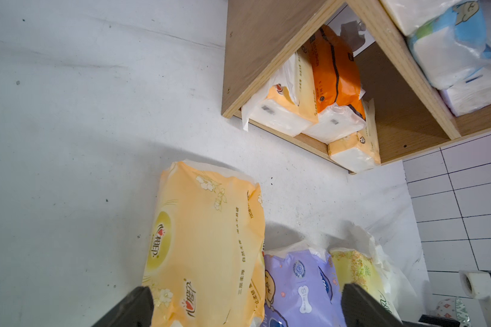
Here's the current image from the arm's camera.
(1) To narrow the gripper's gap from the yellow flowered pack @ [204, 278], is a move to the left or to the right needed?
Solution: Left.
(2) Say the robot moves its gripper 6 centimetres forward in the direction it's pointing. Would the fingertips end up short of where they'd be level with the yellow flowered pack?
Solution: No.
